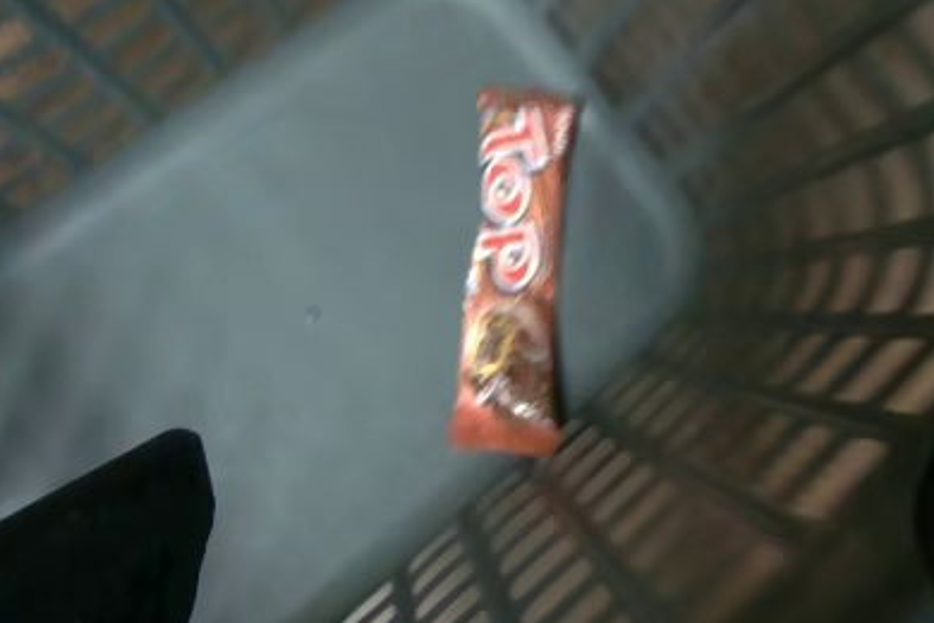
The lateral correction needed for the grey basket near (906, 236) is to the right.
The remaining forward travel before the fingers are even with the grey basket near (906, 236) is 15.0 centimeters.
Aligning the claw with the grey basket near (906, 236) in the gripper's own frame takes 11.3 centimeters right and 4.9 centimeters down.
